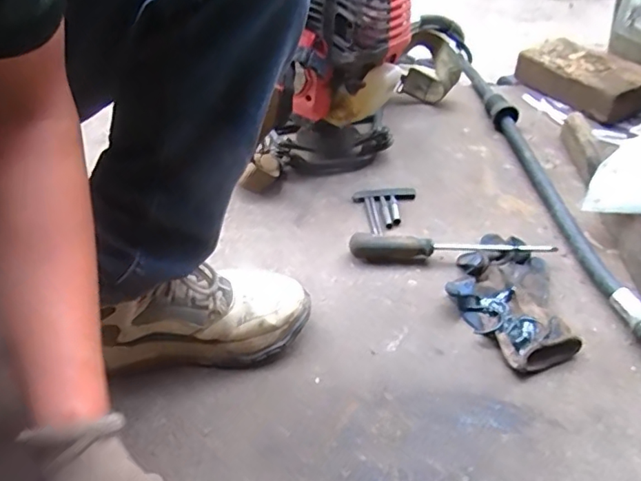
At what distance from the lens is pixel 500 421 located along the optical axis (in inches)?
20.15

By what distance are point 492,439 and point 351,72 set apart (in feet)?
1.613

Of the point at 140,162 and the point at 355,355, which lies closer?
the point at 140,162

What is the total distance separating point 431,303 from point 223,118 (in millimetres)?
345

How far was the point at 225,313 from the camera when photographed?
1.780 feet

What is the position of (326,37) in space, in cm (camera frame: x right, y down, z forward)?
(0.8, -27.6, 70.8)

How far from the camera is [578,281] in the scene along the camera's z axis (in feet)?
2.102

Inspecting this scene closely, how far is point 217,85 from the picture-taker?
39.8cm

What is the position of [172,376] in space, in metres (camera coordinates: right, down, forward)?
(-0.162, 0.149, 0.564)

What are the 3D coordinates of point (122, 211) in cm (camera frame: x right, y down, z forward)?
(-17.3, -2.6, 44.9)

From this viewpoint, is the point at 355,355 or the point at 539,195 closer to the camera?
the point at 355,355

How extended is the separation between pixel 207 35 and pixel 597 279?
1.702ft

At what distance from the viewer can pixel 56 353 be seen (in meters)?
0.304

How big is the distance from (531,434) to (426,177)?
43.7cm

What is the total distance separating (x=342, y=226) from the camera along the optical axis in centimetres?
73.1

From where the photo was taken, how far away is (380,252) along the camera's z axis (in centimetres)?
68.5

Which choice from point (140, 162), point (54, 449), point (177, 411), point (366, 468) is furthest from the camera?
point (177, 411)

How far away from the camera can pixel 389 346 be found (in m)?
0.582

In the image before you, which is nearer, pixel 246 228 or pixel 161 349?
pixel 161 349

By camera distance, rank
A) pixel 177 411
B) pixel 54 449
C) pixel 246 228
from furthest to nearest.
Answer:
pixel 246 228
pixel 177 411
pixel 54 449

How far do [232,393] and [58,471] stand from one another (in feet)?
0.906

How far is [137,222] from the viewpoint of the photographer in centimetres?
44.7

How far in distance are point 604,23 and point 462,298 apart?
5.625 feet
